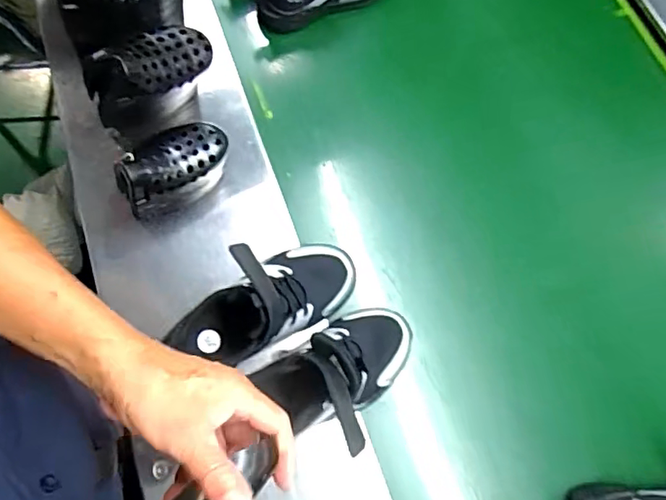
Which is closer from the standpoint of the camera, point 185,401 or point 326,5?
point 185,401

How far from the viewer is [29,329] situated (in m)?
0.329

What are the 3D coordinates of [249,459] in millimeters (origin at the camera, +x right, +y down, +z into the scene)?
(-58, 136, 364)

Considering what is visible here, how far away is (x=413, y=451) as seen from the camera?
0.623 metres

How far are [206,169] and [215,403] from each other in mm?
269

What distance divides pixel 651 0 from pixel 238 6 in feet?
2.000

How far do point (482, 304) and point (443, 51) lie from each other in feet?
1.177

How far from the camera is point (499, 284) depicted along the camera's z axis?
74.1 centimetres

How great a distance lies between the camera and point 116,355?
335 mm

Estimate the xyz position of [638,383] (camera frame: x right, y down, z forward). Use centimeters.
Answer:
(36.3, 15.3, 71.8)

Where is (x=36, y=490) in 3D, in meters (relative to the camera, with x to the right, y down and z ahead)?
(-0.177, 0.140, 0.312)

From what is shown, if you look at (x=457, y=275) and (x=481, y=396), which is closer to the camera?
(x=481, y=396)

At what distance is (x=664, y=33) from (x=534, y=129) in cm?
22.4

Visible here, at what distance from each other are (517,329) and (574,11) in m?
0.460

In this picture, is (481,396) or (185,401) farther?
(481,396)

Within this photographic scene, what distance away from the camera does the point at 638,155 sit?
0.739m

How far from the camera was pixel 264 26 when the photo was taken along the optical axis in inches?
28.18

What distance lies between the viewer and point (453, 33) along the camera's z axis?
0.747 meters

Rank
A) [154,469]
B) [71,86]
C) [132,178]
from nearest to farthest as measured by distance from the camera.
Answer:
[132,178], [154,469], [71,86]

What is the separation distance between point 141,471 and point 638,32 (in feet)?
2.790

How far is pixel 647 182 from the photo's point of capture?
0.730 meters

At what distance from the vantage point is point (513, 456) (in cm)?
64.4

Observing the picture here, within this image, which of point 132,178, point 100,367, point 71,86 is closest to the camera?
point 100,367
